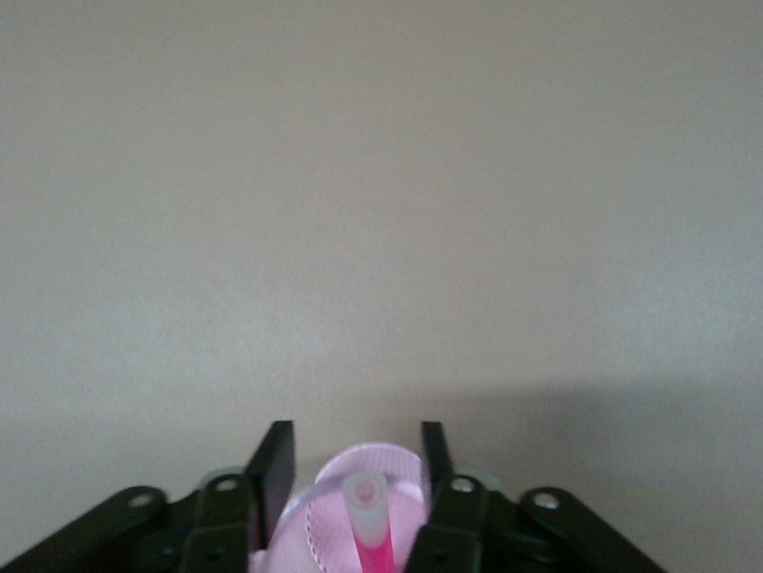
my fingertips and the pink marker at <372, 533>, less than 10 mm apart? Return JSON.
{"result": false}
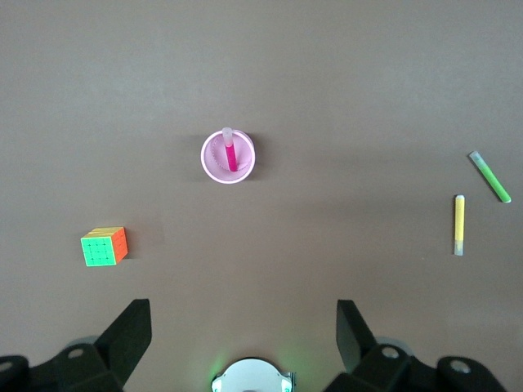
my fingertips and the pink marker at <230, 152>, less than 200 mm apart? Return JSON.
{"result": false}
